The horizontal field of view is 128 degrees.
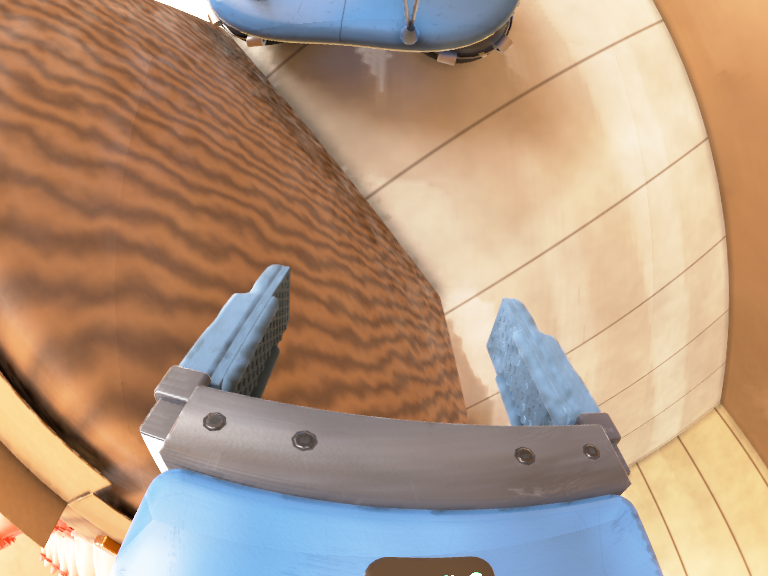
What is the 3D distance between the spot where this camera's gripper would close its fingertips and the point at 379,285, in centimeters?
38.4

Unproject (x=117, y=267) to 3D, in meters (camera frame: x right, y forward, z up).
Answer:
(-0.151, 0.153, 0.012)

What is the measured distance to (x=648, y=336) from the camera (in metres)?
1.02

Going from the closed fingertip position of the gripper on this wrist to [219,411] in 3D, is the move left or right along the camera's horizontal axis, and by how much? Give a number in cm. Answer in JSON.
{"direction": "left", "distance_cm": 3.7}

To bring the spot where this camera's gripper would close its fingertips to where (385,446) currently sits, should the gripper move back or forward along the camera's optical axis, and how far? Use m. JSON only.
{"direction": "back", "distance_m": 0.095}

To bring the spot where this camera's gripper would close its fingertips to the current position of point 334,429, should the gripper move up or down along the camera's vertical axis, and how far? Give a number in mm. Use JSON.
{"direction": "down", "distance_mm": 17}

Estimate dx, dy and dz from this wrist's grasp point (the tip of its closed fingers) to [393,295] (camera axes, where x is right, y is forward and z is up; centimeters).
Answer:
(1.1, 41.8, -0.3)

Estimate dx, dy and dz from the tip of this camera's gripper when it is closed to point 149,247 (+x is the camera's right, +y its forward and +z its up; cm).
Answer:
(-15.4, 2.9, 3.5)

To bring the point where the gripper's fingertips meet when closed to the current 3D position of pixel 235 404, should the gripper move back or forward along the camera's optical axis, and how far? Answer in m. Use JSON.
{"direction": "back", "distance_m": 0.092}

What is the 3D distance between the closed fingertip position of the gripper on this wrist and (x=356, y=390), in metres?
0.18

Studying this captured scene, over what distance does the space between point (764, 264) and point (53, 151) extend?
1576mm

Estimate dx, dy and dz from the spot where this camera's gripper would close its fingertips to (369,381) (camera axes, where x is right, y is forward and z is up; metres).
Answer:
(-0.020, 0.186, -0.085)

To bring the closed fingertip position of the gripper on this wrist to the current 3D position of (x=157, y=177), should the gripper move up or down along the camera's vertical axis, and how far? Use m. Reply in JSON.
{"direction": "up", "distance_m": 0.096}

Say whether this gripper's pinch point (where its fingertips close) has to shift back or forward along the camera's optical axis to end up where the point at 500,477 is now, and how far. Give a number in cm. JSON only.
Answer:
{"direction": "back", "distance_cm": 9.9}

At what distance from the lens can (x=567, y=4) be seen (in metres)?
0.56

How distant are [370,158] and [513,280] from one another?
0.51m

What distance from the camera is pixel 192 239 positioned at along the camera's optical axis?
0.734 feet

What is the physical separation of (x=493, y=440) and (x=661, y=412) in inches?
74.48

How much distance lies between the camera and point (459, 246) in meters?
0.88

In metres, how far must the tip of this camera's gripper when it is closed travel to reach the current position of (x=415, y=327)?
0.43
